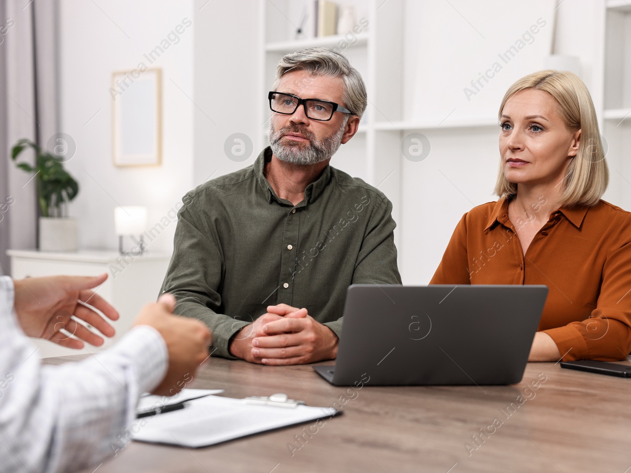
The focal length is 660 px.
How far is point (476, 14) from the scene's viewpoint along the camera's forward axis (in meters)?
3.65

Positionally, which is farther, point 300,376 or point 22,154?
point 22,154

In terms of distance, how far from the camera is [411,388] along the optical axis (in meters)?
1.15

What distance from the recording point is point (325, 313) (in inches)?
76.1

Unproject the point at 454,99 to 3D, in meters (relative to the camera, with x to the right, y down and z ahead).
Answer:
(0.79, -0.78, 3.74)

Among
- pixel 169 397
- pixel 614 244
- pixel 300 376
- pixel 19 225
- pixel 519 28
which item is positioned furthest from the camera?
pixel 19 225

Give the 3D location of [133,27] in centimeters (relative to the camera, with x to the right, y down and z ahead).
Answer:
(-114, -131, 414)

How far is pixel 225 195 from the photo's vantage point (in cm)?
196

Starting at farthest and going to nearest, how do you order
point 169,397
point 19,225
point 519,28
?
point 19,225 > point 519,28 > point 169,397

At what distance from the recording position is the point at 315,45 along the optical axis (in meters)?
4.13

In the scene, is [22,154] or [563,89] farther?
[22,154]

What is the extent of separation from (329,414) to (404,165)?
3158mm

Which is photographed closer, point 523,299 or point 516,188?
point 523,299

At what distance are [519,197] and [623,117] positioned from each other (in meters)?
1.50

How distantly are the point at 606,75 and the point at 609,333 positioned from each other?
2122 millimetres

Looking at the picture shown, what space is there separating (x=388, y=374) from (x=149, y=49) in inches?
136

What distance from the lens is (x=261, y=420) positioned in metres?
0.93

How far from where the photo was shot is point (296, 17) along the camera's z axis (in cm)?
432

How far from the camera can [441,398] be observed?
108 cm

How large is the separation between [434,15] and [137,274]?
7.46ft

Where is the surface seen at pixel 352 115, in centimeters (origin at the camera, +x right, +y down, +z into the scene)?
(12, -39, 213)

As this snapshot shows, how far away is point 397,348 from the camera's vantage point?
113 centimetres

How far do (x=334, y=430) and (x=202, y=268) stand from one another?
0.97 meters
